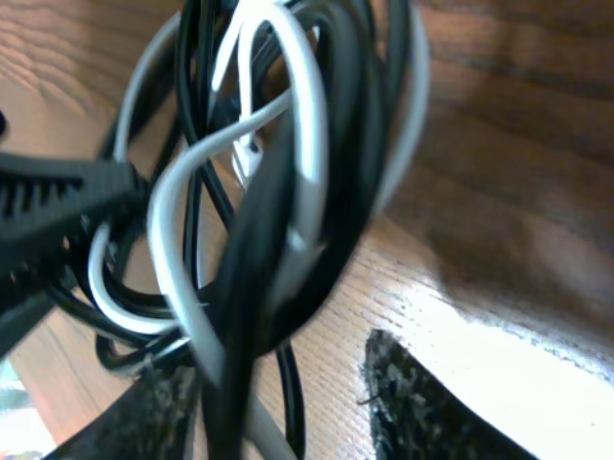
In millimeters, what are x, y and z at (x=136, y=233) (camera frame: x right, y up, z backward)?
(-54, -1, -126)

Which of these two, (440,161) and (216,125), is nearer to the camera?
(440,161)

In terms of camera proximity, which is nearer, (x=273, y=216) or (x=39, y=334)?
(x=273, y=216)

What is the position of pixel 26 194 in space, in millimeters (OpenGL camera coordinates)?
(-83, 10, -115)

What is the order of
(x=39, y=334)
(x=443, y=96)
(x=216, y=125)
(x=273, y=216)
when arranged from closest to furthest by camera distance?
(x=273, y=216), (x=443, y=96), (x=216, y=125), (x=39, y=334)

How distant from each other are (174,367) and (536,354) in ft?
0.265

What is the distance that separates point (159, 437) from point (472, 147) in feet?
0.286

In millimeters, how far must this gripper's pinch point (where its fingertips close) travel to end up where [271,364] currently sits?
73

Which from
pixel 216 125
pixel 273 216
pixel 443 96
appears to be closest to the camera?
pixel 273 216

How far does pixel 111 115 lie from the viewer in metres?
0.207

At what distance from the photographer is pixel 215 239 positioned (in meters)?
0.168

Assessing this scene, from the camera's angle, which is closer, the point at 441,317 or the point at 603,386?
the point at 603,386

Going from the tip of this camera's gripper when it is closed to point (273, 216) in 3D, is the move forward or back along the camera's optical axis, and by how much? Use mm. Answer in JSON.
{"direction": "back", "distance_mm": 19}

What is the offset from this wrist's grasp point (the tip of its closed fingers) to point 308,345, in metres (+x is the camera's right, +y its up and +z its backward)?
(0.009, -0.007, -0.053)

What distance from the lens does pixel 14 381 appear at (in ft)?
2.488

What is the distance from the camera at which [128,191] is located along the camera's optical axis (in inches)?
4.63

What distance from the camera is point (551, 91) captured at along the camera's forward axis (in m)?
0.085

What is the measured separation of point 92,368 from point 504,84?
35.0 centimetres

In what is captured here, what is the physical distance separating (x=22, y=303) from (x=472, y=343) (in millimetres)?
123

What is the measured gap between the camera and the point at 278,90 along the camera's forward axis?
0.127m

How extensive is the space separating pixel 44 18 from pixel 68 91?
1.93 inches

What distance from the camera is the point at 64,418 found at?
435 mm

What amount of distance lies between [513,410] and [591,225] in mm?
49

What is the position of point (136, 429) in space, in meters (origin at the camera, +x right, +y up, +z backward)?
(-0.026, -0.031, -0.061)

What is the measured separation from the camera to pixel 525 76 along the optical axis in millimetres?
88

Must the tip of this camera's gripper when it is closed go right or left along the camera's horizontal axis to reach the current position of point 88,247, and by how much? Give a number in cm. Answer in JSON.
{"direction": "left", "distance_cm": 5.6}

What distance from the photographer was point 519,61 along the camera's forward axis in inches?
3.45
